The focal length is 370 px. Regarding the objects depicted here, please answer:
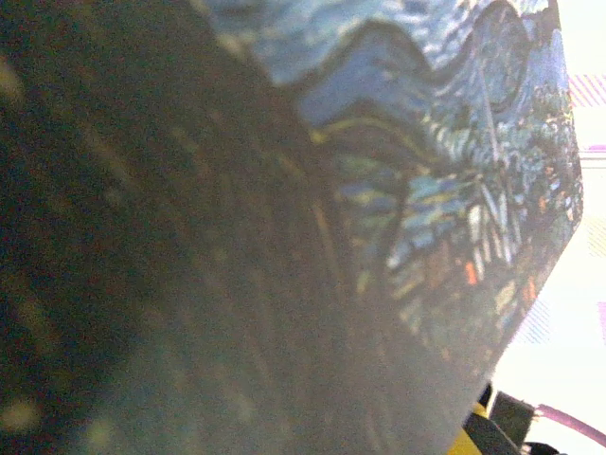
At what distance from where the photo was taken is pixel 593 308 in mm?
715

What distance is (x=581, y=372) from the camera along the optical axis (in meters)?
0.691

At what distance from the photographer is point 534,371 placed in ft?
2.312

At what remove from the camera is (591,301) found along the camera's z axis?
71.8 centimetres

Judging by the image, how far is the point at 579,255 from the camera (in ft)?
2.440

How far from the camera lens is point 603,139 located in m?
0.718

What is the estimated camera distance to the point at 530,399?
0.692 meters

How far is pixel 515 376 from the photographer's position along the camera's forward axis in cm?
70.8

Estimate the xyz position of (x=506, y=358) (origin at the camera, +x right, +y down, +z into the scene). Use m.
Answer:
(0.407, 0.254, 0.719)

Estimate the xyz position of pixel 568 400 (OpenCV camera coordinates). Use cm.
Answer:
(50.2, 31.8, 68.2)

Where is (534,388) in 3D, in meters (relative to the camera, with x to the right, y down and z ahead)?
(0.449, 0.302, 0.697)

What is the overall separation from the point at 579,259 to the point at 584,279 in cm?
4.0

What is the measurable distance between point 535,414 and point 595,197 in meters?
0.795

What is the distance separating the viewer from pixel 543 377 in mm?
699
